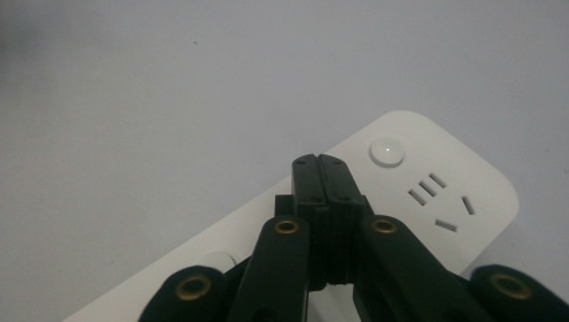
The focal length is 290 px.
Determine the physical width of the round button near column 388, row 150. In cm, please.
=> 1.4
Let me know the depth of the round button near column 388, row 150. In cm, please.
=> 12.5
